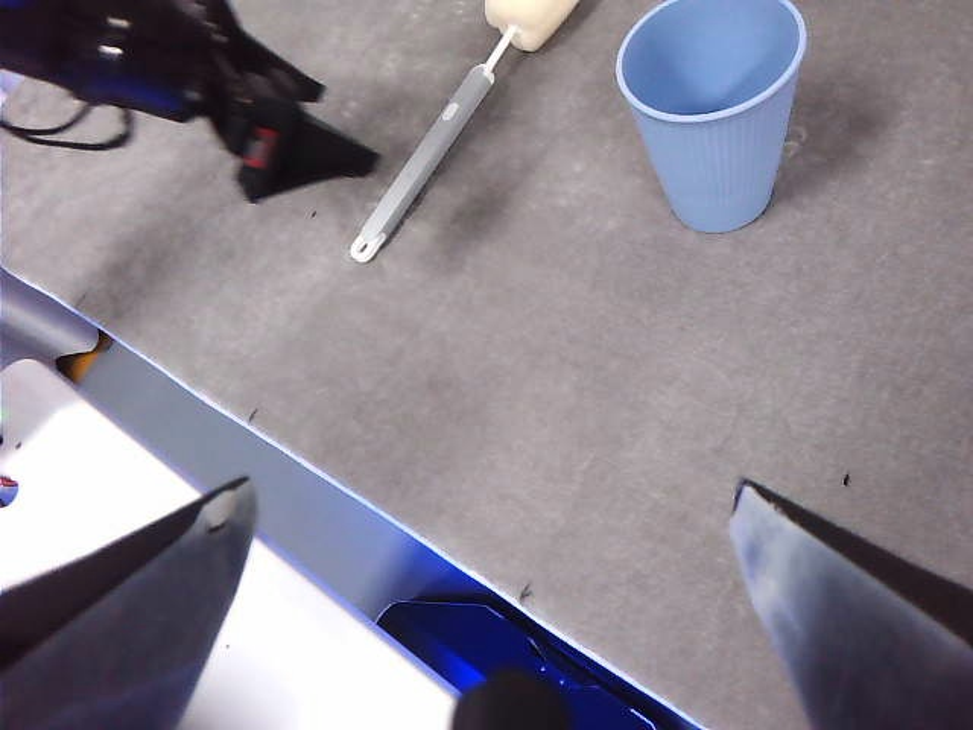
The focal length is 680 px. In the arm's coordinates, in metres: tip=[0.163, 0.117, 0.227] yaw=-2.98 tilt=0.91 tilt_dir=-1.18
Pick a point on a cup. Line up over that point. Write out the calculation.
Cup: pixel (707, 67)
Where the gripper would land: (629, 640)
Error right in the image ≈ 0.071 m
Error up in the image ≈ 0.255 m
Image right, in the arm's axes = (cos(yaw), sin(yaw)) = (cos(-2.98), sin(-2.98)) = (-0.987, -0.161)
Image up, in the arm's axes = (-sin(yaw), cos(yaw)) = (0.161, -0.987)
Move = error right * image right + error up * image up = 0.071 * (-0.987, -0.161) + 0.255 * (0.161, -0.987) = (-0.029, -0.263) m
Target = tip + move = (0.163, 0.117) + (-0.029, -0.263) = (0.134, -0.146) m
Distance to move = sqrt((-0.029)^2 + (-0.263)^2) = 0.265 m
Already lined up (within 0.02 m)? 0.265 >= 0.02, so no
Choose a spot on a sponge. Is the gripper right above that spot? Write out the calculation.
Sponge: pixel (535, 26)
Where the gripper would land: (629, 640)
Error right in the image ≈ -0.026 m
Error up in the image ≈ 0.390 m
Image right, in the arm's axes = (cos(yaw), sin(yaw)) = (cos(-2.98), sin(-2.98)) = (-0.987, -0.161)
Image up, in the arm's axes = (-sin(yaw), cos(yaw)) = (0.161, -0.987)
Move = error right * image right + error up * image up = -0.026 * (-0.987, -0.161) + 0.390 * (0.161, -0.987) = (0.088, -0.381) m
Target = tip + move = (0.163, 0.117) + (0.088, -0.381) = (0.251, -0.264) m
Distance to move = sqrt(0.088^2 + (-0.381)^2) = 0.391 m
Lined up (within 0.02 m)? 0.391 >= 0.02, so no
